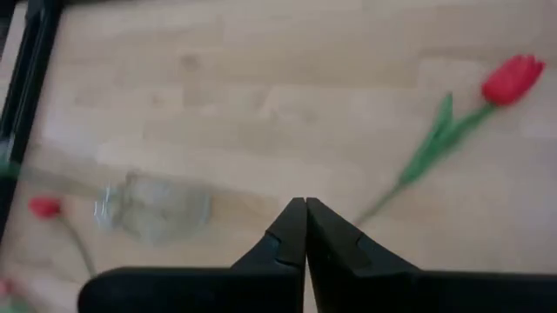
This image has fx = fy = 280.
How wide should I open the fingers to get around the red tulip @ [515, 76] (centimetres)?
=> 2.9 cm
